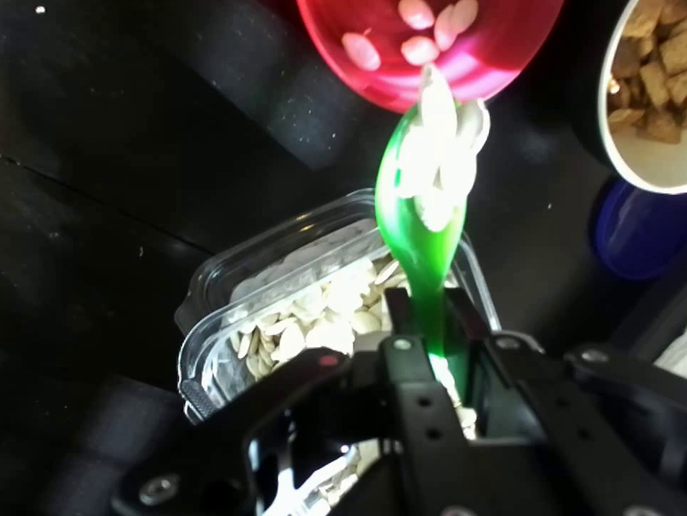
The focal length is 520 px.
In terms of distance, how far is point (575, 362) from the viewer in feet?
0.39

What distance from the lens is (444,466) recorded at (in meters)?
0.08

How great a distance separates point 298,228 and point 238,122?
0.06 meters

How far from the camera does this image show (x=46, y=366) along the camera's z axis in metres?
0.27

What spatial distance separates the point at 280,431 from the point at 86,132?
192mm

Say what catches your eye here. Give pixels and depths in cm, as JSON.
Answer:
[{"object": "pink bowl", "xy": [510, 46], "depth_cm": 24.3}, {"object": "green spoon", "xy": [419, 247], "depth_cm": 15.6}, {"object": "blue lid", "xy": [652, 228], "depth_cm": 35.3}]

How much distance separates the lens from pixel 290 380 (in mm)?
112

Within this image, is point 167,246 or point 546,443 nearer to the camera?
point 546,443

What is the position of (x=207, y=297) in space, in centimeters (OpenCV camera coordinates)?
(-7.3, 2.1, 28.0)

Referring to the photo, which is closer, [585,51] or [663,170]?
[585,51]

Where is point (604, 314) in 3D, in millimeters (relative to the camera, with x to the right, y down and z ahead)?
(187, 41, 380)

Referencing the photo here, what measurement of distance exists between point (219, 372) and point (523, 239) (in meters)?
0.20

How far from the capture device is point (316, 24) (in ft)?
0.73

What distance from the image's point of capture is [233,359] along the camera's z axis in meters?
0.26

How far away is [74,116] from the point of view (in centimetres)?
23.0

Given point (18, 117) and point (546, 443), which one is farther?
point (18, 117)

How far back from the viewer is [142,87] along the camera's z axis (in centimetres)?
23.4

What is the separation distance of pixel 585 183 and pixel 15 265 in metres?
0.32
